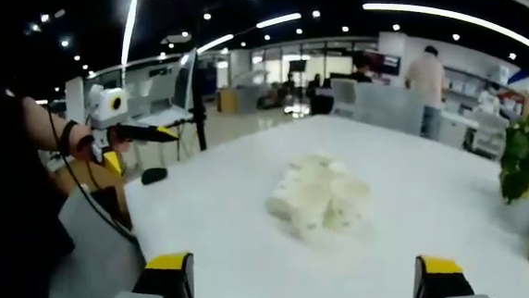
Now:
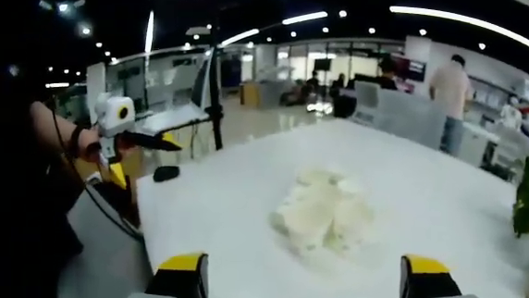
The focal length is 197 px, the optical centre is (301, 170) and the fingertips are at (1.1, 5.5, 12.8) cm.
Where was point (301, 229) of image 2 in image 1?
[301, 208]
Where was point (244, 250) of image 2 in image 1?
[243, 237]
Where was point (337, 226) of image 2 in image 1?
[336, 201]
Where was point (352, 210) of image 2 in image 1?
[348, 186]
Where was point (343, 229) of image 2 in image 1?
[342, 204]
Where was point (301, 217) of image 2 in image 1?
[300, 196]
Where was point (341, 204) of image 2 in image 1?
[337, 182]
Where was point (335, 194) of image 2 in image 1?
[328, 174]
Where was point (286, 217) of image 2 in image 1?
[285, 198]
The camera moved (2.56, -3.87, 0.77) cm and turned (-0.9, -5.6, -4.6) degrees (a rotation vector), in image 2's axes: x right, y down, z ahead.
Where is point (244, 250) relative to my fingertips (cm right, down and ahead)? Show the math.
Same point in image 1: (243, 237)
Lens distortion: too large to triangulate
Depth ≈ 33.4 cm
Right of the camera ≈ -10.6 cm
Down from the camera ≈ 14.8 cm
From the fingertips = (right, down, depth) − fingertips = (-10.6, 14.8, 33.4) − (1.1, 5.5, 12.8) = (-11.7, 9.3, 20.6) cm
Between the fingers? no
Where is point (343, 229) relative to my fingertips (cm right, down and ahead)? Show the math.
Same point in image 1: (342, 204)
Lens distortion: too large to triangulate
Depth ≈ 29.7 cm
Right of the camera ≈ 6.7 cm
Down from the camera ≈ 9.4 cm
From the fingertips = (right, down, depth) − fingertips = (6.7, 9.4, 29.7) − (1.1, 5.5, 12.8) = (5.6, 3.9, 16.9) cm
Between the fingers? no
